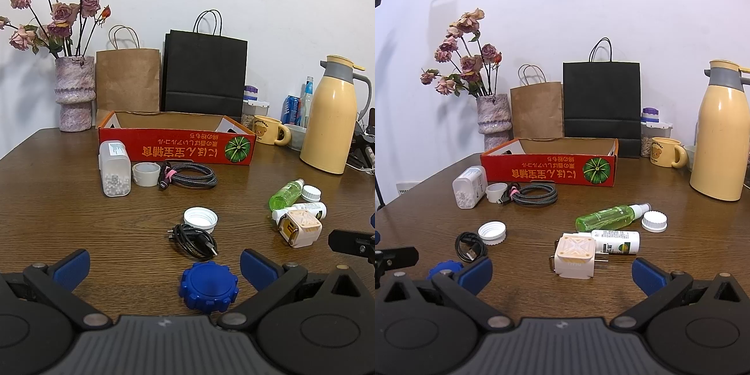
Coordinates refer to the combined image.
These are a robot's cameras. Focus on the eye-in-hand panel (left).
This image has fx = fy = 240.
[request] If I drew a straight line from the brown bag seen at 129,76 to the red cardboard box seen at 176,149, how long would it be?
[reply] 369 millimeters
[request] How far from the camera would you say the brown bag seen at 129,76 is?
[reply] 666 millimeters
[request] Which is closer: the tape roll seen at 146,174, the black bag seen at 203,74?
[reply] the tape roll
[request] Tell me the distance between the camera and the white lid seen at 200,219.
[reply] 284 millimeters
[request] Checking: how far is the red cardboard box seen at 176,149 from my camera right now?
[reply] 470 millimeters
